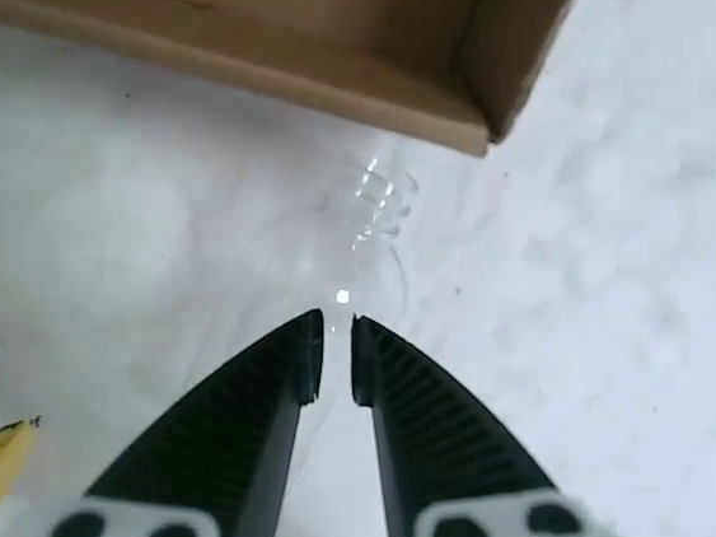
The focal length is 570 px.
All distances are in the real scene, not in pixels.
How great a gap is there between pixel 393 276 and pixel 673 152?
0.080 meters

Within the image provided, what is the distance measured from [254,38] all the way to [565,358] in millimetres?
125

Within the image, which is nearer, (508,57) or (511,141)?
(508,57)

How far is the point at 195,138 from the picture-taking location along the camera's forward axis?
0.153 m

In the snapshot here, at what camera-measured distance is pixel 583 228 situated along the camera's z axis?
0.156 meters

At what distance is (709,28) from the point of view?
135 millimetres

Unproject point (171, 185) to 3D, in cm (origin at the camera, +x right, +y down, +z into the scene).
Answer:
(-5.1, -2.3, 15.9)

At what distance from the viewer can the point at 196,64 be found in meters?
0.097

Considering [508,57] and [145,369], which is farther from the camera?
[145,369]

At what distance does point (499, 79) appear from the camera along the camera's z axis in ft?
0.339

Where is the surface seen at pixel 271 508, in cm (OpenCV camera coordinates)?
(-1.6, 4.3, 10.3)

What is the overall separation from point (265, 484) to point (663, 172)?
12.5 centimetres

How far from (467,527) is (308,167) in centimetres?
10.4

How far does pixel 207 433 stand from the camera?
0.097m

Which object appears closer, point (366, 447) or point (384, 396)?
point (384, 396)

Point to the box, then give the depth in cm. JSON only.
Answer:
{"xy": [330, 74], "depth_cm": 10.6}

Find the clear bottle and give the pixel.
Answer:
(378, 201)

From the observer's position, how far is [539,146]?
0.149 metres

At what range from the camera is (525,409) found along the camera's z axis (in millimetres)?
182
